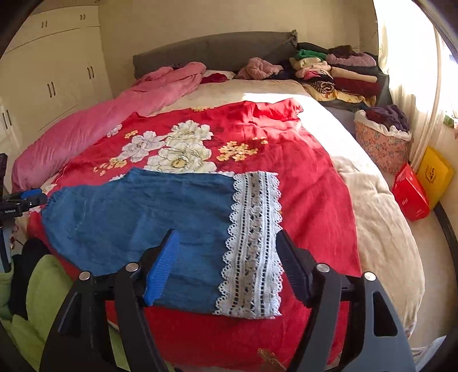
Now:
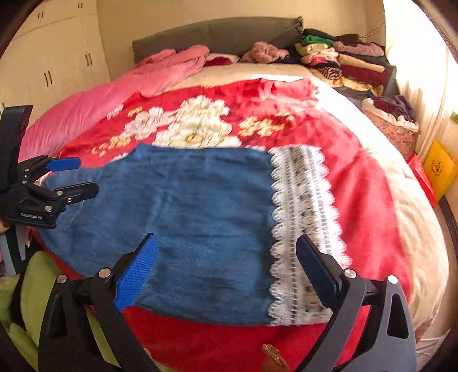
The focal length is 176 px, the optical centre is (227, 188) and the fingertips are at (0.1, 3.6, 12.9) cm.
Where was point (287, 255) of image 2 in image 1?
[235, 262]
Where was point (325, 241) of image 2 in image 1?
[266, 253]
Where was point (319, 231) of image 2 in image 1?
[262, 245]
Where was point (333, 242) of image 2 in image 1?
[272, 254]
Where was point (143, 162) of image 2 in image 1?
[135, 184]
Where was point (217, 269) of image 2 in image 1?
[181, 269]
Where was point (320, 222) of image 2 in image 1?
[265, 237]
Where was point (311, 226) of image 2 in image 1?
[255, 240]
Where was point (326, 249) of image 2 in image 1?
[265, 259]
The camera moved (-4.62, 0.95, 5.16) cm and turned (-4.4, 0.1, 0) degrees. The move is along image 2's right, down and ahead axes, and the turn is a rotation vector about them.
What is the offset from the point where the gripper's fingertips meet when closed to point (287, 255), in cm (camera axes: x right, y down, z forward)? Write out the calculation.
In image 1: (235, 262)
Lens distortion: too large to triangulate
Depth by eye ≈ 14.1 cm
Right of the camera ≈ 5.3 cm
Down from the camera ≈ 6.0 cm
Offset = (right, down, depth) − fingertips = (5.3, 6.0, 14.1) − (0.1, 3.6, 12.9) = (5.2, 2.4, 1.2) cm
Is that point where the fingertips would close? no
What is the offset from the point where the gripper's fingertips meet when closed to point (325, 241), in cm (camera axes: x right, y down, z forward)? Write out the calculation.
In image 1: (266, 253)
Lens distortion: too large to triangulate
Depth by eye ≈ 13.2 cm
Right of the camera ≈ 8.6 cm
Down from the camera ≈ 4.7 cm
Offset = (right, down, depth) − fingertips = (8.6, 4.7, 13.2) − (0.1, 3.6, 12.9) = (8.5, 1.1, 0.3) cm
Is that point where the fingertips would close? no
